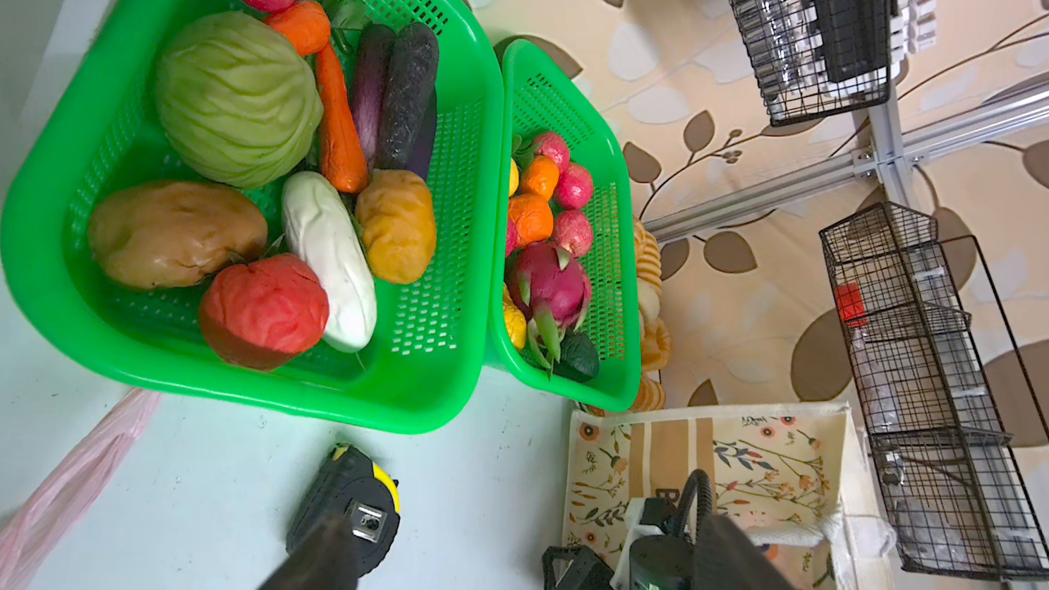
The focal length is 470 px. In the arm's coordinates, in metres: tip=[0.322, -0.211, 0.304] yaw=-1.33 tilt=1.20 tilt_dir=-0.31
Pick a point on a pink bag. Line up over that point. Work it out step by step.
Pink bag: at (58, 505)
Spot straight below the gripper: (87, 535)
Offset right in the image ~ -0.016 m
Offset up in the image ~ 0.013 m
Image right, in the arm's axes = (cos(yaw), sin(yaw)) = (cos(-1.33), sin(-1.33)) = (0.238, -0.971)
Image up, in the arm's axes = (-sin(yaw), cos(yaw)) = (0.971, 0.238)
Move = offset right * image right + offset up * image up = -0.016 * (0.238, -0.971) + 0.013 * (0.971, 0.238) = (0.009, 0.019) m
Target = tip + move = (0.322, -0.211) + (0.009, 0.019) = (0.331, -0.192) m
Distance to move = sqrt(0.009**2 + 0.019**2) = 0.021 m
Already lined up (within 0.02 m)? 0.021 >= 0.02, so no
